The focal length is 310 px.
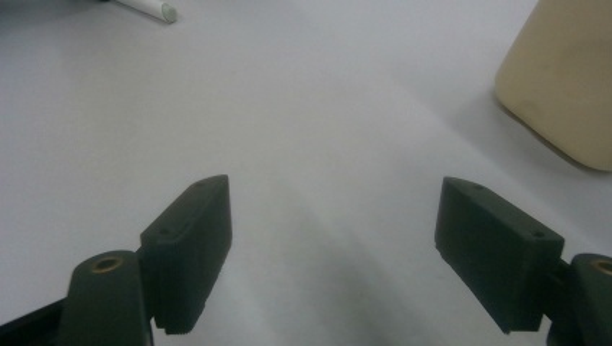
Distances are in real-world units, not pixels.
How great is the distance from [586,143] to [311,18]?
19.3 centimetres

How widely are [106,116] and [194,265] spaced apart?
161mm

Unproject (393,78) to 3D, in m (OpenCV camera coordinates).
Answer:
(0.058, -0.062, 0.206)

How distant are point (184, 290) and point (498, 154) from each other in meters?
0.173

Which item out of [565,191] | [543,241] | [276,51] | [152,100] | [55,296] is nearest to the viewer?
[543,241]

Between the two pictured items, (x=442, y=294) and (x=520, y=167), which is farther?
(x=520, y=167)

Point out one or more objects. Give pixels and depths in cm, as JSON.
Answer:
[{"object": "beige cup", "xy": [563, 80], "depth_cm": 14.7}]

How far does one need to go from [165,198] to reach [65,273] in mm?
52

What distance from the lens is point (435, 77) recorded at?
0.206 metres

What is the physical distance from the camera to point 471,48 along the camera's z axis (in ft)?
0.730

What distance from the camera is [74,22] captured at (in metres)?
0.240

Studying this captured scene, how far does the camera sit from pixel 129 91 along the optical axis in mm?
199

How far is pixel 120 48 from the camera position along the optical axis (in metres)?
0.223

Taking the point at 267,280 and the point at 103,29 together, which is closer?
the point at 267,280

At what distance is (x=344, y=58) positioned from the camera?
21.6 cm

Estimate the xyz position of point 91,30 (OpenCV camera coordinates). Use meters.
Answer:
(-0.161, -0.107, 0.234)

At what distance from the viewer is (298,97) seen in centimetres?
19.7

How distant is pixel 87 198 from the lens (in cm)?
15.8
